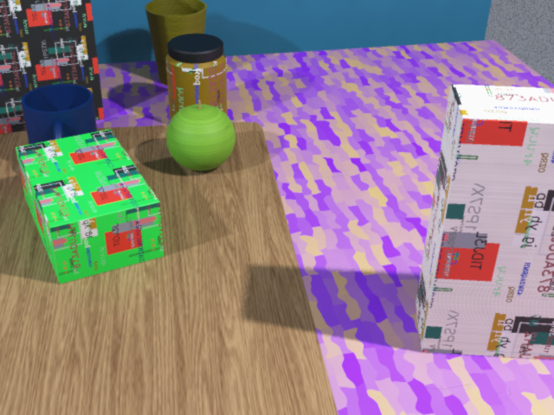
Input: The box at (90, 205) or the jar at (196, 72), which one's closer? Return JSON.
Output: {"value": "box"}
Input: Which one is farther, camera-wise: the point at (444, 287) or the point at (7, 102)? Return JSON.
Output: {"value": "point at (7, 102)"}
Input: If I drew a straight line from the jar at (196, 72) to the box at (90, 205), how long would it be, in inches? Return JSON.
Output: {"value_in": 11.5}
Input: Depth estimate for the point at (60, 88), please. In inches, please. Return JSON.
Output: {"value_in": 35.5}
Input: Of the point at (546, 65) and the point at (465, 340), which one is farther from the camera? Return JSON.
Output: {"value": "point at (546, 65)"}
Input: From this vantage point, how far off is the point at (234, 376), in inches? Return JSON.
Output: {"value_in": 24.0}
